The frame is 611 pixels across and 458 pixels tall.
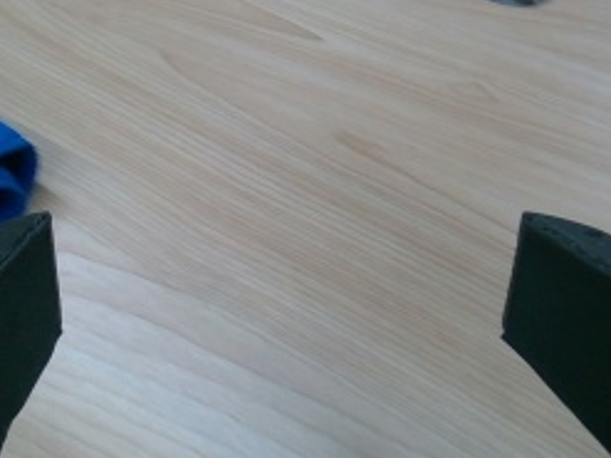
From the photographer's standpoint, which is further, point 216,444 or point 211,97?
point 211,97

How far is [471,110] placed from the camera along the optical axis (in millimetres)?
240

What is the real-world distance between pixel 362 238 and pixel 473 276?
1.53 inches

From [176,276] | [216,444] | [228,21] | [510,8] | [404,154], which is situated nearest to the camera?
[216,444]

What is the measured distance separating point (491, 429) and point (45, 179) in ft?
0.565

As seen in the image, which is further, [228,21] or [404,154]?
[228,21]

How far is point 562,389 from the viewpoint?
9.2 cm

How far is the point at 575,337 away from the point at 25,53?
0.802 ft

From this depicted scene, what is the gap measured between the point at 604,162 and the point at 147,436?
0.201 m

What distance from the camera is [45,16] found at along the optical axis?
25.0 centimetres

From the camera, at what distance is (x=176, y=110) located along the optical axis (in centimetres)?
22.2

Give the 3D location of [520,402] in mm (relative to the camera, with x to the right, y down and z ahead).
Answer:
(63, 51, 170)

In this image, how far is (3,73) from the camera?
0.734ft

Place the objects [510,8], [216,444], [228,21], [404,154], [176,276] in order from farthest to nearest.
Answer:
1. [510,8]
2. [228,21]
3. [404,154]
4. [176,276]
5. [216,444]

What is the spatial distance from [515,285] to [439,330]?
8.1cm

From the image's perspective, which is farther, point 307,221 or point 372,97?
point 372,97

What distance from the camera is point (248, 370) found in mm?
164

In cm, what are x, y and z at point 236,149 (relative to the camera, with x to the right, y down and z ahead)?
(-2.8, -3.2, 21.3)

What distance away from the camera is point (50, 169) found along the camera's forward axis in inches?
7.76

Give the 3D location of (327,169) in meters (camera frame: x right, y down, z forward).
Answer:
(0.008, -0.023, 0.212)

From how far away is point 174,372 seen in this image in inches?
6.33

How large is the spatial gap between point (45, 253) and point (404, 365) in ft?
0.388

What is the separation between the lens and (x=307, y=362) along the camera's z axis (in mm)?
168
